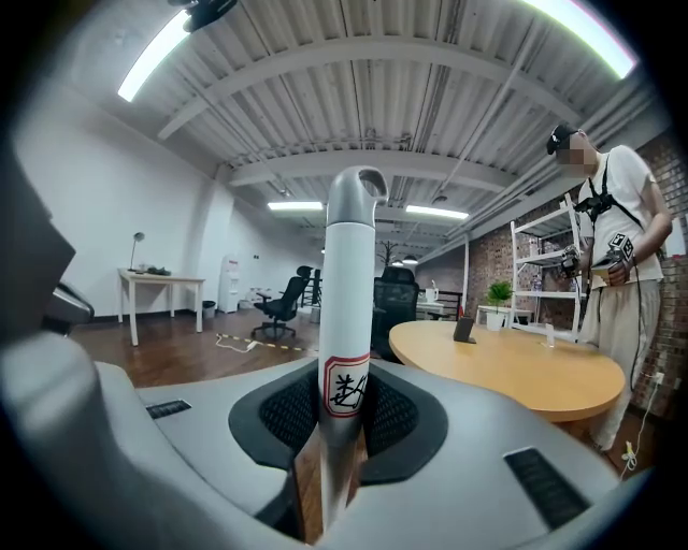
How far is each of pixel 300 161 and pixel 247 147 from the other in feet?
3.826

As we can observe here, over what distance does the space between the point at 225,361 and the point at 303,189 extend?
4328 mm

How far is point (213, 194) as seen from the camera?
2810 mm

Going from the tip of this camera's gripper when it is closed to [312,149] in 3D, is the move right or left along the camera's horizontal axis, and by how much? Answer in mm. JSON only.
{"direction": "left", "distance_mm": 609}

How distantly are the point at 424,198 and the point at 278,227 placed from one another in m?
5.308

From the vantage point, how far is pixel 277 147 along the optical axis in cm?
258.7

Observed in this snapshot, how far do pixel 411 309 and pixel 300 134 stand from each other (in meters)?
3.278

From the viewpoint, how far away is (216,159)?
8.922 ft

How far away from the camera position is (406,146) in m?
2.354

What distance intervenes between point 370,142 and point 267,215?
171.07 inches

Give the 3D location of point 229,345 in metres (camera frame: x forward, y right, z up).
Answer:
(1.990, -1.684, -1.064)

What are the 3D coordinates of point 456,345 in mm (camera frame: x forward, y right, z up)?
(598, 492, -318)

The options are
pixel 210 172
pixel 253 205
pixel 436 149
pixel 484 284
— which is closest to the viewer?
pixel 436 149

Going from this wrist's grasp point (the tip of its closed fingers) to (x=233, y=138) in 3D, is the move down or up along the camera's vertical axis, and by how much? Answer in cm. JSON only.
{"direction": "up", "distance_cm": 263.3}

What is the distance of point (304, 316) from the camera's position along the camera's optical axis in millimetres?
4714

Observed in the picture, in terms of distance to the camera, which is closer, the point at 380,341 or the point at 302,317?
the point at 380,341

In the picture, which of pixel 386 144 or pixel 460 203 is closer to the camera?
pixel 386 144

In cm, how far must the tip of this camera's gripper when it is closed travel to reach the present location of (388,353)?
136.6

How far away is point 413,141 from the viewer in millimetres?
2200

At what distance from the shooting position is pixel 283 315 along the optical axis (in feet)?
8.579

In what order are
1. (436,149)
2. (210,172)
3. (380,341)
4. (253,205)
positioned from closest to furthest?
(380,341), (436,149), (210,172), (253,205)

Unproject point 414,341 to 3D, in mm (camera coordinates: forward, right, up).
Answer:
(657, 310, -301)

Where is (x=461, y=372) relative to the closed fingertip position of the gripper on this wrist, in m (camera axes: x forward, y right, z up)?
(0.264, 0.349, -0.236)

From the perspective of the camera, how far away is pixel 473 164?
2232mm

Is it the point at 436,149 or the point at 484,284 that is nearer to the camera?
the point at 436,149

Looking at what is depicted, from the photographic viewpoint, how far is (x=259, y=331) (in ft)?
9.278

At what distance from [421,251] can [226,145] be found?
7.377 m
